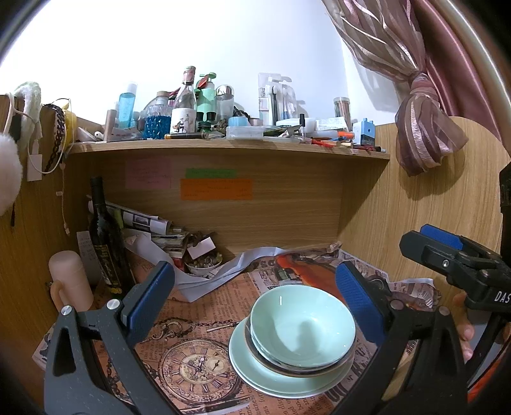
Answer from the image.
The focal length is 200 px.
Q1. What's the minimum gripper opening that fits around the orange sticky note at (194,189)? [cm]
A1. 6.0 cm

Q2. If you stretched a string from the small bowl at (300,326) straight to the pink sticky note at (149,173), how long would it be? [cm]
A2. Looks like 52.1 cm.

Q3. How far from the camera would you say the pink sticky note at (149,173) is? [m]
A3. Maybe 0.497 m.

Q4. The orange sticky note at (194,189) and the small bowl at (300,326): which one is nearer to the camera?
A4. The small bowl is closer.

